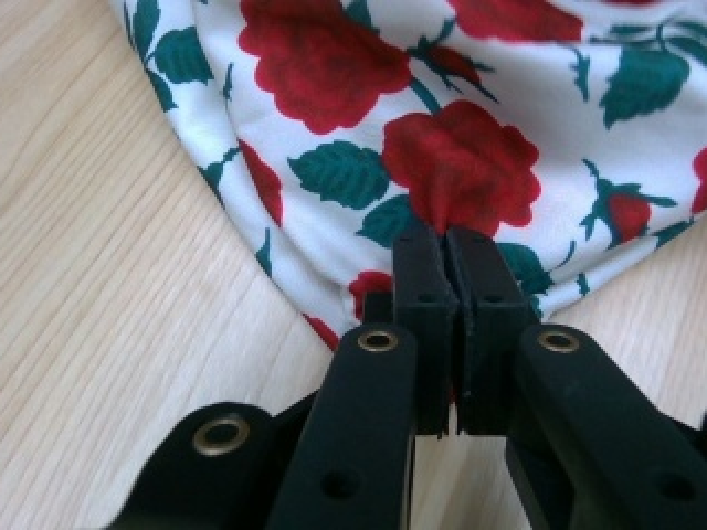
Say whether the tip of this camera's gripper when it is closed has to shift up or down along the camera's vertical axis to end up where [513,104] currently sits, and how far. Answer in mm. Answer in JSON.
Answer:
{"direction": "up", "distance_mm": 40}

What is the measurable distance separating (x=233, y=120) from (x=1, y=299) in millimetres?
75

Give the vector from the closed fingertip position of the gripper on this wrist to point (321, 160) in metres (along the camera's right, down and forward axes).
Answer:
(-0.028, -0.027, 0.006)

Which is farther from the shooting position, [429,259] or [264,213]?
[264,213]

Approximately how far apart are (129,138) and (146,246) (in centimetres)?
3.8

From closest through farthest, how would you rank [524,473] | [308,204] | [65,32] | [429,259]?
[524,473] → [429,259] → [308,204] → [65,32]

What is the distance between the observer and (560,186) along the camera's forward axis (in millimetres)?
100

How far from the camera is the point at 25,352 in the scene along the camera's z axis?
0.125 metres

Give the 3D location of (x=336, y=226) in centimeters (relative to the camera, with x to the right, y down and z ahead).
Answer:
(-0.3, -0.9, 11.1)

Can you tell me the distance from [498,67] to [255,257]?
0.075 metres

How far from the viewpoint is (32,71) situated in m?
0.164

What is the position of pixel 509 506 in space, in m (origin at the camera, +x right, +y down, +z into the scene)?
(0.033, 0.050, 0.097)

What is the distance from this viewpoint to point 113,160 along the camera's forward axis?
146 millimetres

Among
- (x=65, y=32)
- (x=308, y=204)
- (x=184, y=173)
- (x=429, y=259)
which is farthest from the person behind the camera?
(x=65, y=32)

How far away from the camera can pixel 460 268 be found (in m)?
0.086

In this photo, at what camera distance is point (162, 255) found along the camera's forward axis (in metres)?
0.131

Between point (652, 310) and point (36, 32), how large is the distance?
0.209 metres

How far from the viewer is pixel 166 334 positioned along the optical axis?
4.81 inches

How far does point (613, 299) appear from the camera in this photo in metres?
0.110

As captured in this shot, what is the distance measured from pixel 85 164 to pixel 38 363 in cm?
5.8

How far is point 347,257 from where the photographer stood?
0.107 m

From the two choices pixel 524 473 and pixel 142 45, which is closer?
pixel 524 473

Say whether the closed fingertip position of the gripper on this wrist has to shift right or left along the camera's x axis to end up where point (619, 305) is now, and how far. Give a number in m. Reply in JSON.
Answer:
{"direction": "right", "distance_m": 0.043}

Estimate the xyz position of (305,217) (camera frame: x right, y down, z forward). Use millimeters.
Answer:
(-11, -11, 113)

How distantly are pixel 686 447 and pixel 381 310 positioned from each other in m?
0.056

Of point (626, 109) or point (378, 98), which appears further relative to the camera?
point (378, 98)

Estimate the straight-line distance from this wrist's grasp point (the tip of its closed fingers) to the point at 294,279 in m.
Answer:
0.037
